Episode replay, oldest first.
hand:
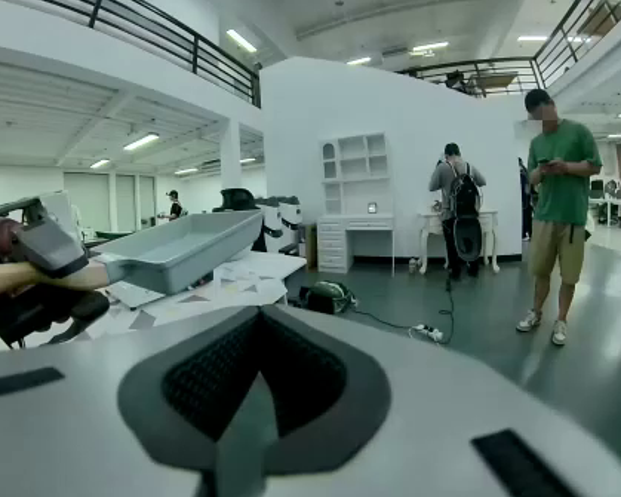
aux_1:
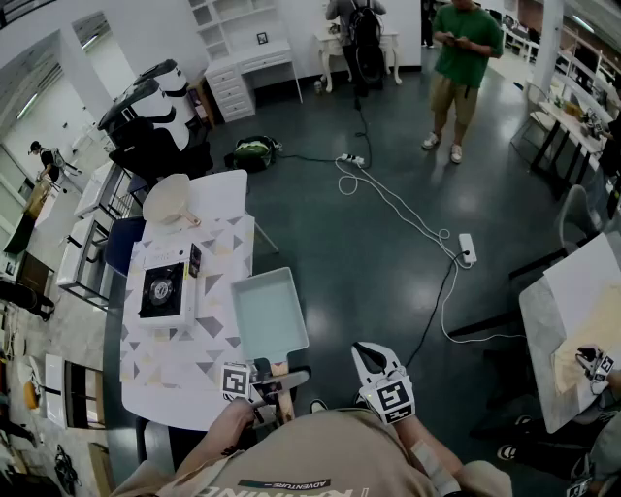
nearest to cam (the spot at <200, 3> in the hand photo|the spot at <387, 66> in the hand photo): the spot at <200, 3> in the hand photo
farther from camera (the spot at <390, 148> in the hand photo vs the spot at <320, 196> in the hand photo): the spot at <320, 196> in the hand photo
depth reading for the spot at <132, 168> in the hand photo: 4.5 m
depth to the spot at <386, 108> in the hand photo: 2.8 m
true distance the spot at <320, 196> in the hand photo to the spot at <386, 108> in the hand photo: 1.6 m
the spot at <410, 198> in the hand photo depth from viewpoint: 3.0 m
